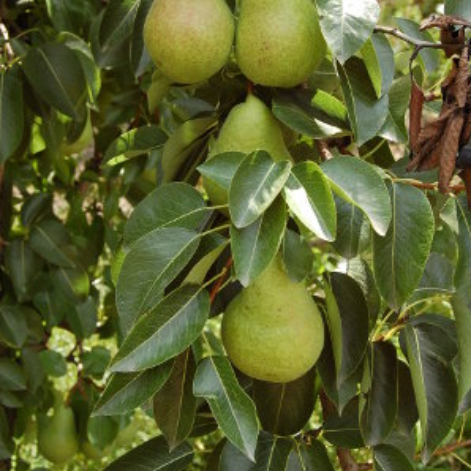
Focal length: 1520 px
Estimate how far the dried brown leaf at [449, 149] lies from the green leaf at [432, 384] in the physical scene. Report lengths in metres. -> 0.19 m.
Depth estimate for the green pear at [192, 16], please. Report lengths in metres. -> 1.03 m.
How far does the camera sit from the dried brown leaf at [449, 149] (metres)? -> 0.97 m.
